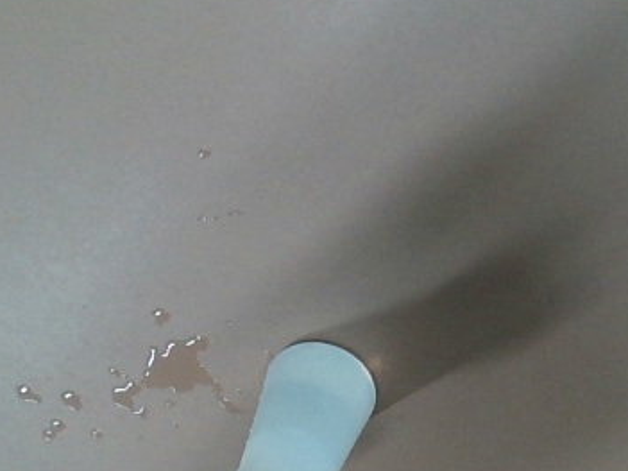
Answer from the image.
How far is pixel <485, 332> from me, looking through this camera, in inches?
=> roughly 15.6 inches
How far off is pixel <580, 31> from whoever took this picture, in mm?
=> roughly 324 millimeters
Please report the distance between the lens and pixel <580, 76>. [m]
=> roughly 0.331 meters
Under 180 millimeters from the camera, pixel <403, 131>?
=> no
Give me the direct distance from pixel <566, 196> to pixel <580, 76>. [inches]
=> roughly 2.4 inches
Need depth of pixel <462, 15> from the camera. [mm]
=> roughly 335 millimeters
